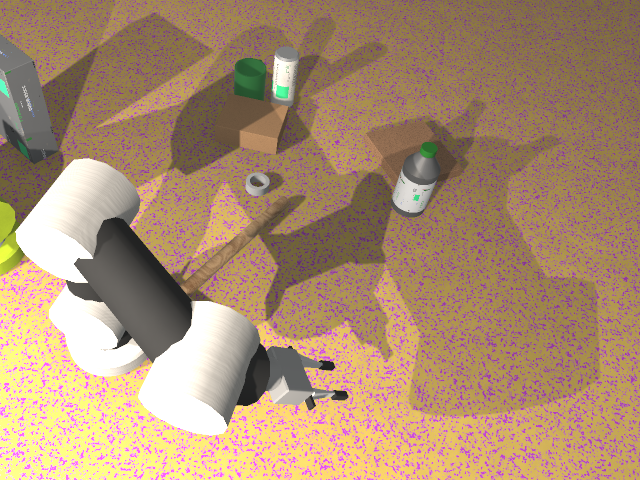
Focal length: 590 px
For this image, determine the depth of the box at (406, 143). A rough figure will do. Looks like 1.3 meters.
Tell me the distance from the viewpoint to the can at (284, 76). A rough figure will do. Its depth is about 1.3 meters.
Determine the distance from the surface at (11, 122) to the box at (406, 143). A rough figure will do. ~0.8 meters
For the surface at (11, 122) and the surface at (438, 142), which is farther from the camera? That would be the surface at (438, 142).
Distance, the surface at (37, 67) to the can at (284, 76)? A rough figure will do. Around 0.6 meters.
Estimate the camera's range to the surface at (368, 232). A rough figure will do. 1.2 meters.
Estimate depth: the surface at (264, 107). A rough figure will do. It's roughly 1.3 meters from the lens.
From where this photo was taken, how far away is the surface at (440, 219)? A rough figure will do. Looks like 1.2 meters.
